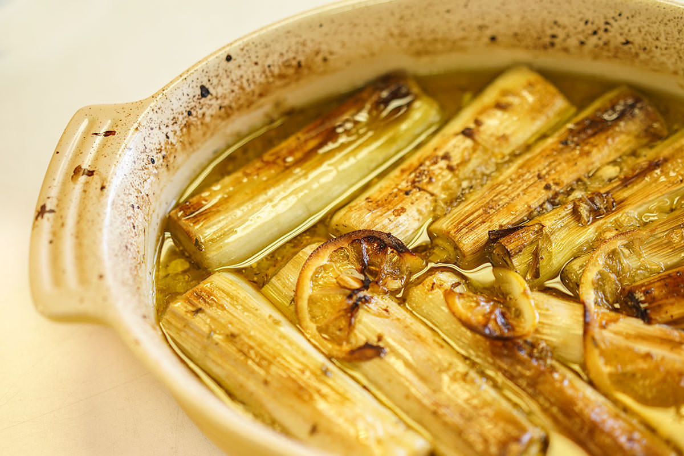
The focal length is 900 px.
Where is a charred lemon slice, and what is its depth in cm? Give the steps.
Location: (350, 288)
Opposite edges: (313, 343), (387, 233)
Size in the image = √((387 - 313)² + (343 - 233)²) = 133 px
Physical size ≈ 4.4 cm
Depth = focal length · physical size / size in the image = 900 · 4.4 / 133 = 29.8 cm
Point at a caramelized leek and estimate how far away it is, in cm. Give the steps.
Location: (304, 174)
Opposite edges: (185, 250), (430, 98)
Size in the image = √((430 - 185)² + (250 - 98)²) = 288 px
Physical size ≈ 10.8 cm
Depth = focal length · physical size / size in the image = 900 · 10.8 / 288 = 33.8 cm
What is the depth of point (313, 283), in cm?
29.8
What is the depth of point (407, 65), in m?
0.37
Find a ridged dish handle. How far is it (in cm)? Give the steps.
Location: (78, 213)
Opposite edges: (57, 318), (100, 105)
Size in the image = √((100 - 57)² + (318 - 105)²) = 217 px
Physical size ≈ 6.8 cm
Depth = focal length · physical size / size in the image = 900 · 6.8 / 217 = 28.2 cm
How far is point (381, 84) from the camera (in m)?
0.36
